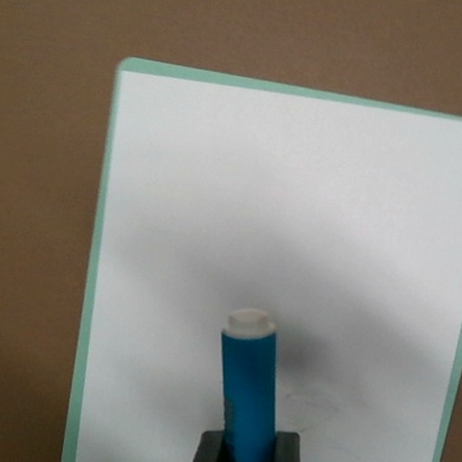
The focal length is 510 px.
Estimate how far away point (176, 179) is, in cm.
28.5
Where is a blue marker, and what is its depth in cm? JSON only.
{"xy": [249, 411], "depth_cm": 14.1}
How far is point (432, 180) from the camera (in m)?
0.276
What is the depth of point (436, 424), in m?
0.290
